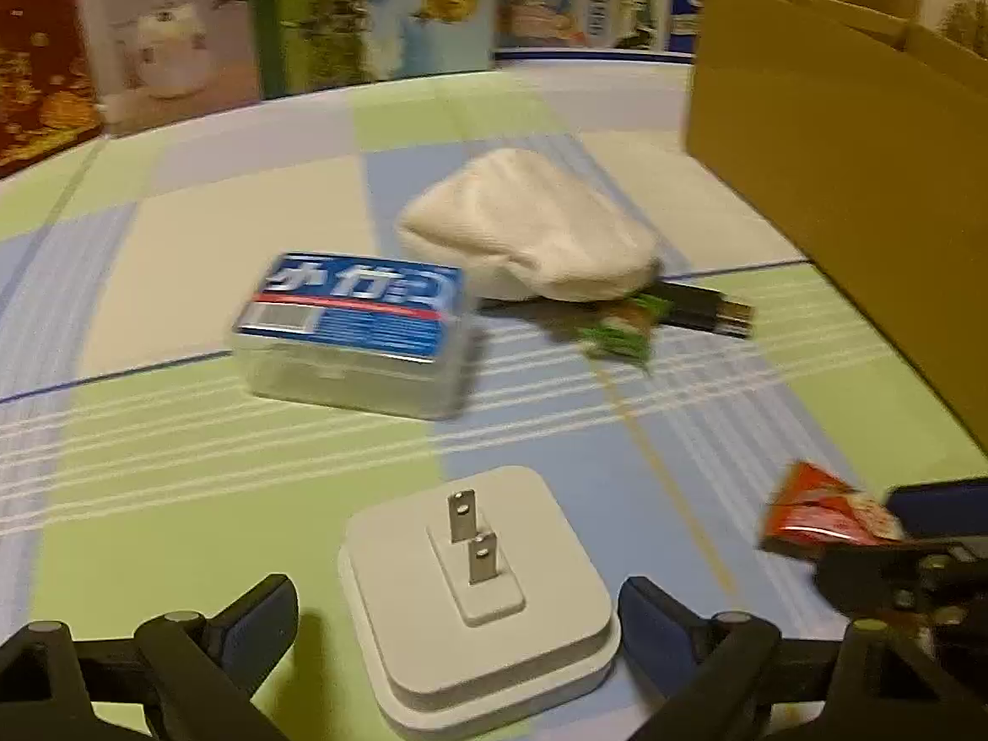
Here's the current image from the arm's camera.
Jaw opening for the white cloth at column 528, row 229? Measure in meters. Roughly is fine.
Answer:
0.09 meters
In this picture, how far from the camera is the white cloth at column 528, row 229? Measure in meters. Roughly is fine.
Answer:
0.24 meters
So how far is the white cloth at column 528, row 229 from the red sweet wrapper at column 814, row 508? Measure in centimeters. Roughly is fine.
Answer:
15 centimeters
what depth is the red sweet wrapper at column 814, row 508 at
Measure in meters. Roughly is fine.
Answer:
0.17 meters
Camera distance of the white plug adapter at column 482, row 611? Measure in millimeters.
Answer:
133 millimeters
